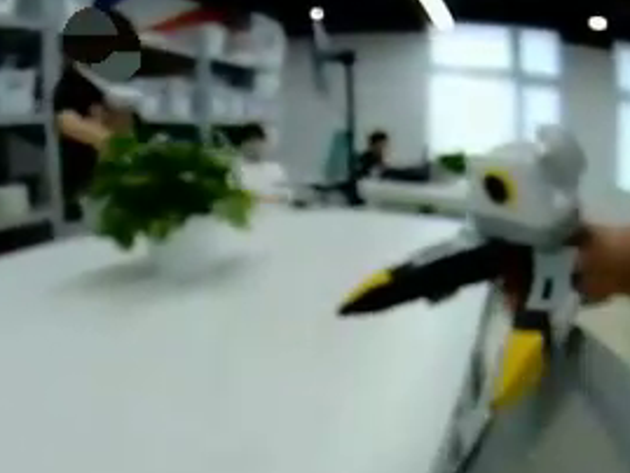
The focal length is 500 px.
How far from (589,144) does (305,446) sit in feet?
15.79

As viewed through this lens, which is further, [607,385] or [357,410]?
[357,410]

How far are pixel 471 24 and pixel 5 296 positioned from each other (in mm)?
4926

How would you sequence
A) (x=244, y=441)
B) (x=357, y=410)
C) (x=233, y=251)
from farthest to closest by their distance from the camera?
1. (x=233, y=251)
2. (x=357, y=410)
3. (x=244, y=441)

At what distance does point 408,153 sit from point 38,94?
11.543 ft

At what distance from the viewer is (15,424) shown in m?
0.41

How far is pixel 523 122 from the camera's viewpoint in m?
4.47

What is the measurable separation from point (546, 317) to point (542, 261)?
4.2 cm

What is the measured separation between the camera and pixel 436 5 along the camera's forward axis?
4.35 m

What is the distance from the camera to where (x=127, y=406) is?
47.9cm

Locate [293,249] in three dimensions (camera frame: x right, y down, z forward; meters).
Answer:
(-0.053, 0.033, 1.267)

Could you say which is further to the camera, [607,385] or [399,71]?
[399,71]

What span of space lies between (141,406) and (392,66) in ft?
16.16

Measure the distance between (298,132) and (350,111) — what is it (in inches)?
109.93

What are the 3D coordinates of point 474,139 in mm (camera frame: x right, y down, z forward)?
(1580, -979, 4678)

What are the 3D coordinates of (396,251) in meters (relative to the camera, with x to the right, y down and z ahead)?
(0.216, 0.035, 1.305)

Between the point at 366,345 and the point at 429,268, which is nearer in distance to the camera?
the point at 429,268

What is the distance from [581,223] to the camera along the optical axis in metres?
0.32

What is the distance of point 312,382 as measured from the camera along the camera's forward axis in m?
0.57

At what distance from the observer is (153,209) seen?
91.7 centimetres

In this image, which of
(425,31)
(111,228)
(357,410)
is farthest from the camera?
(425,31)

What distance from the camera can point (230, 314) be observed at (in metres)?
0.78

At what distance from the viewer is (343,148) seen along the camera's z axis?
225.0cm
